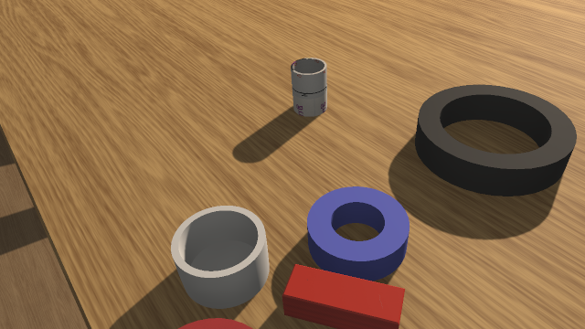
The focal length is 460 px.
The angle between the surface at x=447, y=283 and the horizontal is 0°.
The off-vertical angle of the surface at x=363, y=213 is 0°.
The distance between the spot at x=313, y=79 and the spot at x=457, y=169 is 135 millimeters.
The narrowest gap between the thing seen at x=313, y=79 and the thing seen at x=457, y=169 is 81 millimeters.
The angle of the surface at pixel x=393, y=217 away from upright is 90°.
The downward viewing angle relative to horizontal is 39°.
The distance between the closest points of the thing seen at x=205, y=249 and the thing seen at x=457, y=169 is 136 millimeters.
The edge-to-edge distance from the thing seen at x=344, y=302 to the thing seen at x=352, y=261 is 10 millimeters.
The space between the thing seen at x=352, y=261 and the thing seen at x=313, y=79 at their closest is 114 millimeters.
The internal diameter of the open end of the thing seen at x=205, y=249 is 44 millimeters.
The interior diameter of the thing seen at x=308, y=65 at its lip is 26 millimeters.
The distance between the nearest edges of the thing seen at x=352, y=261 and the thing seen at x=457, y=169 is 56 millimeters.
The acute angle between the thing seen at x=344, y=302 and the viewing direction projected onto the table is 69°.
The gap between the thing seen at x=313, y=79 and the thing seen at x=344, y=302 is 172 millimeters.
